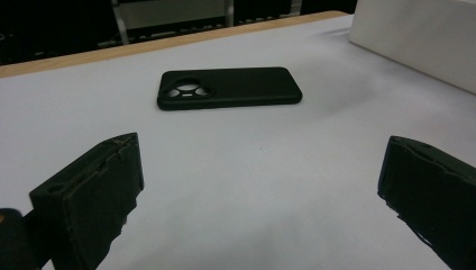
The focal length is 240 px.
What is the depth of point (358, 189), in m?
0.195
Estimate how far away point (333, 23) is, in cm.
52.0
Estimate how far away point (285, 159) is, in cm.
21.7
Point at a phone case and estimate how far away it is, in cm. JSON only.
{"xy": [255, 87], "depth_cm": 28.9}
